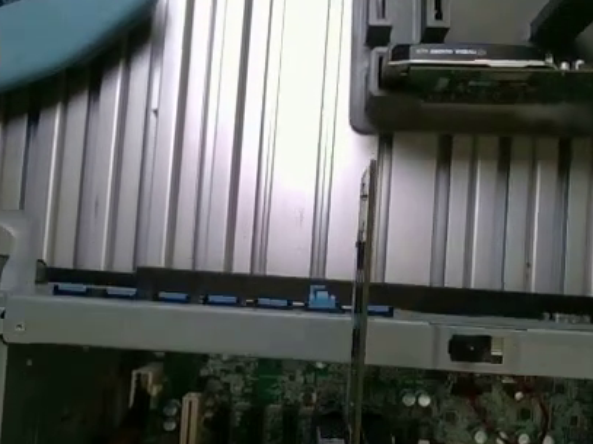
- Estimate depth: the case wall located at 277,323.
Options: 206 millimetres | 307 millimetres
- 206 millimetres
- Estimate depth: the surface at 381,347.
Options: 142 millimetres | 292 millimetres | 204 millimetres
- 204 millimetres
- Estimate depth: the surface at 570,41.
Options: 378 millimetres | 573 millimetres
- 378 millimetres
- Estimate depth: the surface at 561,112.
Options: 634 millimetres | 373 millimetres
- 373 millimetres
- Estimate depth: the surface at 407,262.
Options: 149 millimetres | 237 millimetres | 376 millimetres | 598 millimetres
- 376 millimetres
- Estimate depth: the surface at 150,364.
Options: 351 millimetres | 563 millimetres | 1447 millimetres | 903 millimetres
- 351 millimetres
